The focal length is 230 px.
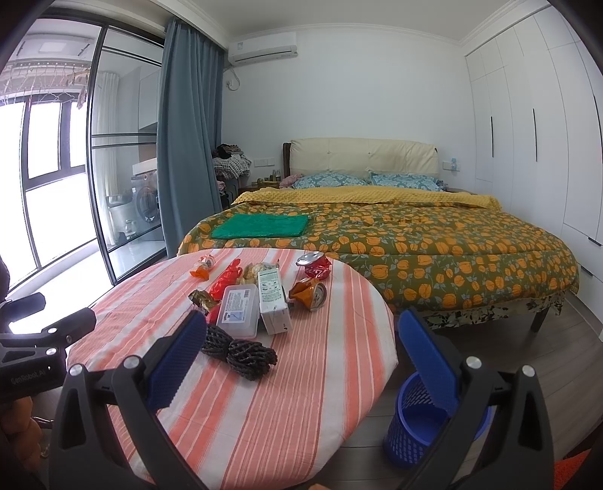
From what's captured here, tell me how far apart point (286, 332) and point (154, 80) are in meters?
3.437

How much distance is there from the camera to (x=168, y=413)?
0.199m

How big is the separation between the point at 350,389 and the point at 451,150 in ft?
9.567

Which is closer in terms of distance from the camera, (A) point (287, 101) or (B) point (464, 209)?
(B) point (464, 209)

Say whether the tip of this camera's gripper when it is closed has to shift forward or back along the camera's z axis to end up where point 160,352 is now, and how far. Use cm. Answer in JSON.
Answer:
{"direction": "back", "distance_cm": 5.7}

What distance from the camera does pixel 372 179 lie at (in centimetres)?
220.5

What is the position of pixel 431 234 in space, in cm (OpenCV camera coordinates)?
(48.4, -5.7, 76.6)

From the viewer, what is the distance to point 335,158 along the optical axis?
2.311m

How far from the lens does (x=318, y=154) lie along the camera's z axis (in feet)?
7.691

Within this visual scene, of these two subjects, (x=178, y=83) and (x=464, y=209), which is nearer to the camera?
(x=464, y=209)

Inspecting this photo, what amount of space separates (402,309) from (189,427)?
60.9 cm

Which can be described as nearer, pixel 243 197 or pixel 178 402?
pixel 178 402

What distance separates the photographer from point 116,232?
2.412 m

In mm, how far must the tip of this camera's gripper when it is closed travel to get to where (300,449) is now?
177

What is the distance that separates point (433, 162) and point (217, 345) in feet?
8.794

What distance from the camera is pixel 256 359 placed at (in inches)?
10.27

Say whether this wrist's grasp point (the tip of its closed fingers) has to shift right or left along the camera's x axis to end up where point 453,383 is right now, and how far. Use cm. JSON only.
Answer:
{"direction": "right", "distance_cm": 5.2}

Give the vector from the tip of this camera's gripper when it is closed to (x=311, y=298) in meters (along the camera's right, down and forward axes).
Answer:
(0.016, 0.047, 0.262)

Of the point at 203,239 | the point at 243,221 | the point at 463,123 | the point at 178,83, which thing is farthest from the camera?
the point at 463,123

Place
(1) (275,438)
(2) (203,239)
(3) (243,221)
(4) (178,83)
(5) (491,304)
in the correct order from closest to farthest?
(1) (275,438)
(5) (491,304)
(2) (203,239)
(3) (243,221)
(4) (178,83)

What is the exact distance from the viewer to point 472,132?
1991 mm

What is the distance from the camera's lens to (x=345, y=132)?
2.354m

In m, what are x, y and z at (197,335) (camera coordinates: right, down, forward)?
(-0.050, 0.041, 0.098)

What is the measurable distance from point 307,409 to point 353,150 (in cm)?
245.5

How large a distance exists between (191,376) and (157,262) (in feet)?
6.456

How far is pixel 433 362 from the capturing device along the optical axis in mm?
74

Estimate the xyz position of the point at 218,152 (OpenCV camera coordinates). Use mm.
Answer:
(-950, -1128, 2392)
